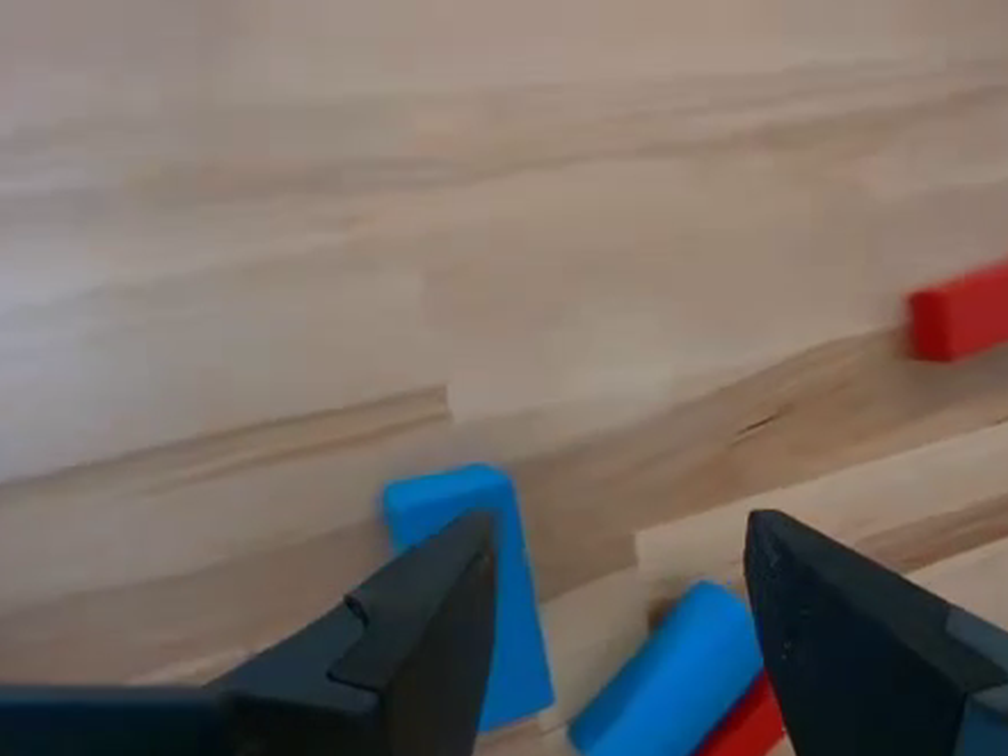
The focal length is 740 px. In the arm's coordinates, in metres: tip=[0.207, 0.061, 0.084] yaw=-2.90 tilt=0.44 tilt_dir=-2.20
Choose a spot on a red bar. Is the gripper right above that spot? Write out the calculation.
Red bar: pixel (705, 754)
Where the gripper would land: (488, 467)
Error right in the image ≈ 0.060 m
Error up in the image ≈ -0.086 m
Image right, in the arm's axes = (cos(yaw), sin(yaw)) = (cos(-2.90), sin(-2.90)) = (-0.971, -0.239)
Image up, in the arm's axes = (-sin(yaw), cos(yaw)) = (0.239, -0.971)
Move = error right · image right + error up · image up = 0.060 · (-0.971, -0.239) + (-0.086) · (0.239, -0.971) = (-0.079, 0.069) m
Target = tip + move = (0.207, 0.061) + (-0.079, 0.069) = (0.128, 0.130) m
Length of the move = √((-0.079)² + 0.069²) = 0.105 m
Lined up (within 0.02 m)? 0.105 ≥ 0.02, so no
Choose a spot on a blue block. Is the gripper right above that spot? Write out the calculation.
Blue block: pixel (515, 647)
Where the gripper would land: (488, 467)
Error right in the image ≈ 0.004 m
Error up in the image ≈ -0.045 m
Image right, in the arm's axes = (cos(yaw), sin(yaw)) = (cos(-2.90), sin(-2.90)) = (-0.971, -0.239)
Image up, in the arm's axes = (-sin(yaw), cos(yaw)) = (0.239, -0.971)
Move = error right · image right + error up · image up = 0.004 · (-0.971, -0.239) + (-0.045) · (0.239, -0.971) = (-0.015, 0.043) m
Target = tip + move = (0.207, 0.061) + (-0.015, 0.043) = (0.192, 0.104) m
Length of the move = √((-0.015)² + 0.043²) = 0.046 m
Lined up (within 0.02 m)? 0.046 ≥ 0.02, so no
